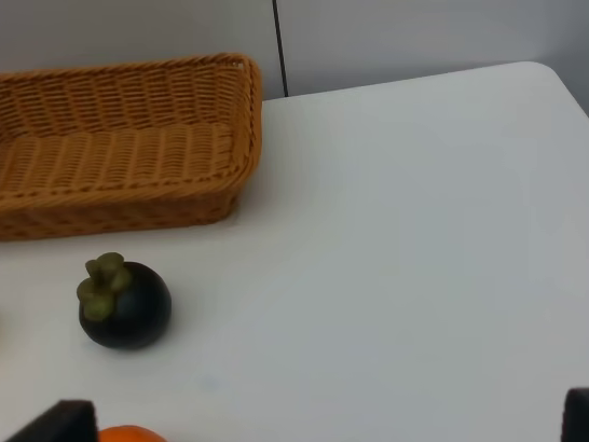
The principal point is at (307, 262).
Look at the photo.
so where's the mangosteen relative to the camera? x, y, z please, in m, axes x right, y down, z forward.
(-0.125, 0.023, 0.443)
